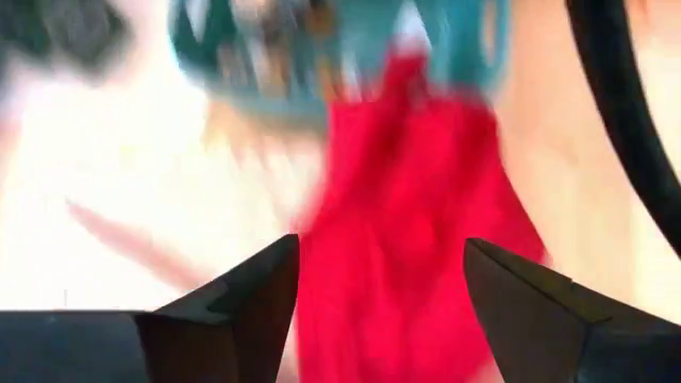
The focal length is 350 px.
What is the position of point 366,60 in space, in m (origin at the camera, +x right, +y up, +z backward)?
(0.019, 0.113, -0.287)

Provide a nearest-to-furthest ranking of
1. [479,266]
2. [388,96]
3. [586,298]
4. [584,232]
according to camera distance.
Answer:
[586,298] → [479,266] → [388,96] → [584,232]

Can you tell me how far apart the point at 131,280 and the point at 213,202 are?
8.0 cm

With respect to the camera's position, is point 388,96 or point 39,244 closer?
point 388,96

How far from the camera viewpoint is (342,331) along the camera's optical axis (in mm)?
244

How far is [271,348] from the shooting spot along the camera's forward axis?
3.20 inches

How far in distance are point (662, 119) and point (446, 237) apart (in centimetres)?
21.1

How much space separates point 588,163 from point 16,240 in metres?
0.455

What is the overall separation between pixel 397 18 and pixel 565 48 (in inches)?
5.75

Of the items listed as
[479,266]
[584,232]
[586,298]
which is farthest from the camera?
[584,232]

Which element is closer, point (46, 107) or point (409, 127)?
point (409, 127)

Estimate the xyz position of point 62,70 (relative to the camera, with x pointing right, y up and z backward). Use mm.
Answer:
(-240, 106, -290)

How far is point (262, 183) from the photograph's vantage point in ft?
0.886

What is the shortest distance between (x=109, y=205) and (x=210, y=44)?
14.7 centimetres

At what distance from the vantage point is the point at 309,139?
274mm

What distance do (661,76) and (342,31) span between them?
27.0cm

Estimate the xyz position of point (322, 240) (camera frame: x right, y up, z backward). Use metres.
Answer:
(-0.015, -0.034, -0.257)

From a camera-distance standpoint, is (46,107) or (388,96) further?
(46,107)

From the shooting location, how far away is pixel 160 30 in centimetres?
29.7

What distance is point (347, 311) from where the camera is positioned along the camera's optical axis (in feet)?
0.812

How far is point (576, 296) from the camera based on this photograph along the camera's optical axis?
6.8 centimetres

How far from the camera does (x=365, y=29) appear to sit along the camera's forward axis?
0.961 ft

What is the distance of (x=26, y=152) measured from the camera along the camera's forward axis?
0.278m
